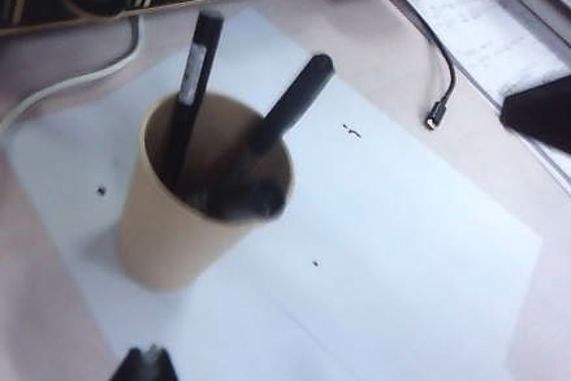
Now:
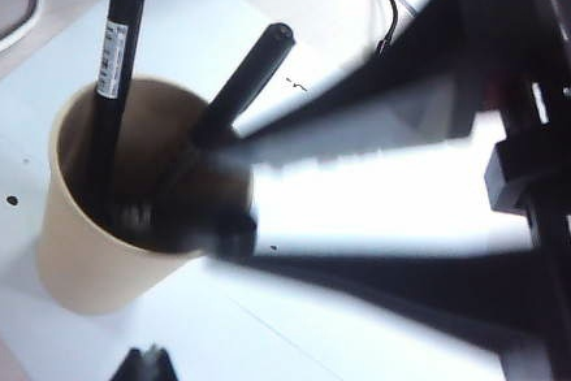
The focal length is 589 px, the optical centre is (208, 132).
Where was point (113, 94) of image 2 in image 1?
[190, 101]
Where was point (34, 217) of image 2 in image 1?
[116, 206]
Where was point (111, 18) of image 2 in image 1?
[194, 41]
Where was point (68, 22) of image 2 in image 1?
[160, 60]
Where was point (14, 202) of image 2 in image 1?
[103, 193]
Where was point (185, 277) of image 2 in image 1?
[234, 274]
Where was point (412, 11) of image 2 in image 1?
[470, 78]
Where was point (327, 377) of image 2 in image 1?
out of view
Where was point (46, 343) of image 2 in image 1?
[115, 304]
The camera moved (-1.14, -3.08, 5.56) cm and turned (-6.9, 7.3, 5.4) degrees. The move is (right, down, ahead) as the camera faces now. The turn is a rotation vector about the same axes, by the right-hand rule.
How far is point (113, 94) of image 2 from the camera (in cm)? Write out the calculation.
Same point in image 1: (190, 101)
Lens distortion: small
Corrected for the turn = (190, 101) rotated by (6.9, -7.3, -5.4) degrees = (107, 34)
Disparity in y = 34 - 94 = -60 px
Pixels from centre = 34 - 132 = -98 px
Depth = (focal length * move down - pixels from centre * move ahead) / disparity = (589 * (-3.08) - (-98) * 5.56) / (-60) = (-1814.12 - (-544.88)) / (-60) = -1269.24 / (-60) = 21.2 cm
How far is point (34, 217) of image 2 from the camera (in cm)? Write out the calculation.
Same point in image 1: (116, 206)
Lens distortion: small
Corrected for the turn = (116, 206) rotated by (6.9, -7.3, -5.4) degrees = (43, 148)
Disparity in y = 148 - 217 = -69 px
Pixels from centre = 148 - 132 = 16 px
Depth = (focal length * move down - pixels from centre * move ahead) / disparity = (589 * (-3.08) - 16 * 5.56) / (-69) = (-1814.12 - 88.96) / (-69) = -1903.08 / (-69) = 27.6 cm
